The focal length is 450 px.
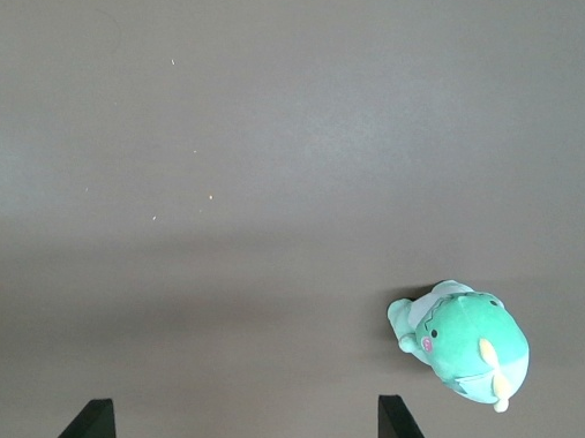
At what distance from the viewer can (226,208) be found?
594 millimetres

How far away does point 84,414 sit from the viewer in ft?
0.516

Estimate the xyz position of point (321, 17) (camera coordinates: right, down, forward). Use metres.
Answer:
(0.036, -0.251, 0.572)

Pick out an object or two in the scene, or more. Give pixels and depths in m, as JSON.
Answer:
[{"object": "green plush toy", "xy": [464, 342], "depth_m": 0.430}]

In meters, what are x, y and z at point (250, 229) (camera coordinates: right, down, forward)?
(-0.056, 0.015, 0.597)

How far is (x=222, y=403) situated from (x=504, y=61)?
591mm

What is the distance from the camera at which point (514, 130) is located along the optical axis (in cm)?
58.7

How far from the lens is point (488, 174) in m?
0.592

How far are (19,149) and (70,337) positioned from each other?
0.266m

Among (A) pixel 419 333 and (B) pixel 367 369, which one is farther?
(B) pixel 367 369

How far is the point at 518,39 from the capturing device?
57.7 cm

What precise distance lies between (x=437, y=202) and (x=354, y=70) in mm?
201

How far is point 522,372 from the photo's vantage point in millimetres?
435

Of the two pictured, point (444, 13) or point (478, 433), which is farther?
point (478, 433)

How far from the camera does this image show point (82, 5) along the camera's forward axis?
1.859ft

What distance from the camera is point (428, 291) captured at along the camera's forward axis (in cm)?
60.5

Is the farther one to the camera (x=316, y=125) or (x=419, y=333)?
(x=316, y=125)

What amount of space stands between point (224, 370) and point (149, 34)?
0.459 metres
